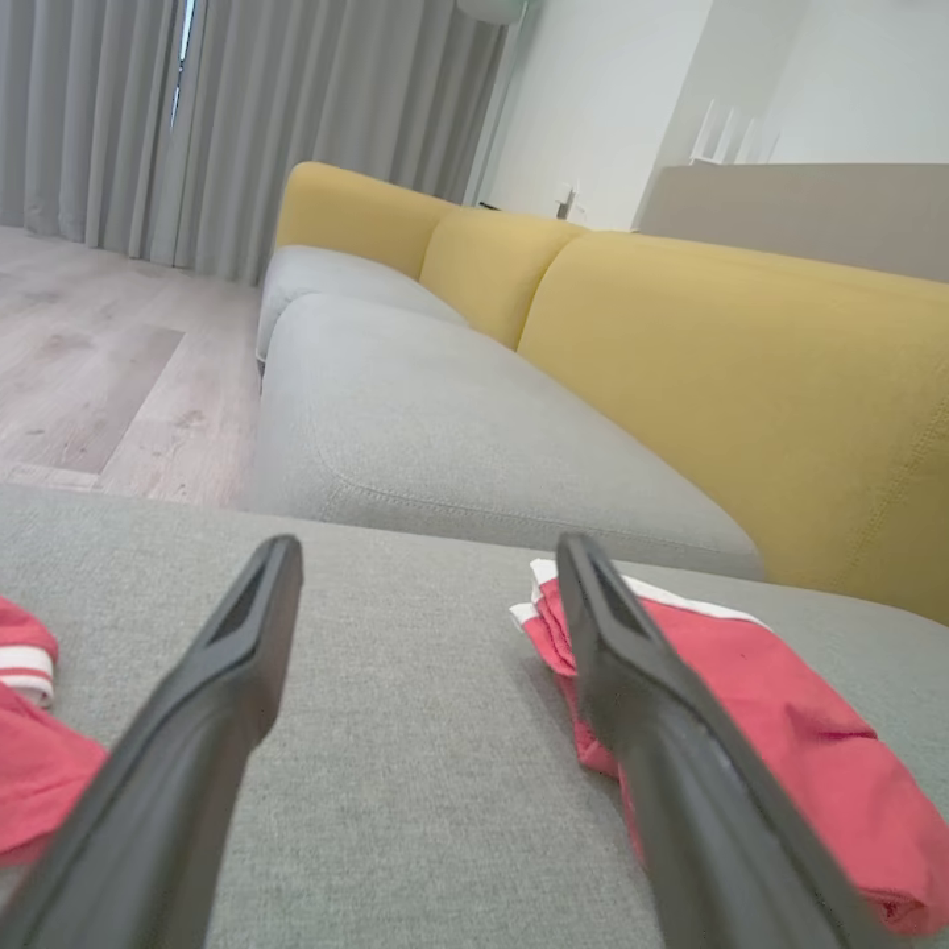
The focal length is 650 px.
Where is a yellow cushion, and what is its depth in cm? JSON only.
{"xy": [878, 406], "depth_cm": 70.5}
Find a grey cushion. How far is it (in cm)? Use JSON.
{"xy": [427, 439], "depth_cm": 68.3}
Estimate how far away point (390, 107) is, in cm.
317.2
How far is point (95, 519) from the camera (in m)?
0.338
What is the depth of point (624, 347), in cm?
120.6
